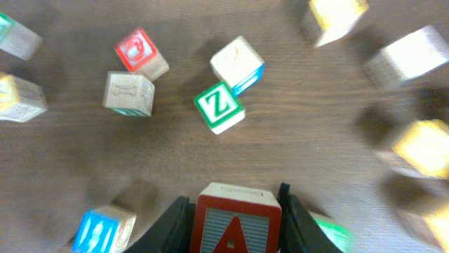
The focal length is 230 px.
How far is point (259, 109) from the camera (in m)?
0.21
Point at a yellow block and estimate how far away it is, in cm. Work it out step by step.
Pixel: (421, 146)
Opposite edges: (420, 121), (420, 171)
Apparent span = 171 - 121 = 50 px
Real span ≈ 3.7 cm
Distance from the camera = focal length * real span / apparent span = 230 * 3.7 / 50 = 17.0 cm
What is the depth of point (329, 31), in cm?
19.4
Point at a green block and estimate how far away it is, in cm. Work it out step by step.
Pixel: (220, 108)
Opposite edges: (203, 117), (236, 97)
Apparent span = sqrt((236 - 203)^2 + (117 - 97)^2) = 39 px
Real span ≈ 3.0 cm
Distance from the camera = focal length * real span / apparent span = 230 * 3.0 / 39 = 17.7 cm
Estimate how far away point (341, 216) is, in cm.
18.8
